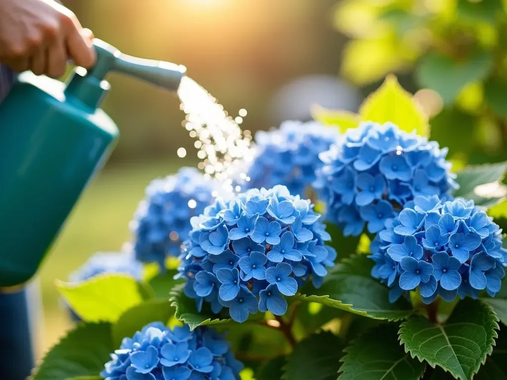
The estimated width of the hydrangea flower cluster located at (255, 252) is 14.9 cm.
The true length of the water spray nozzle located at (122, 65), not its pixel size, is 13.9 cm.
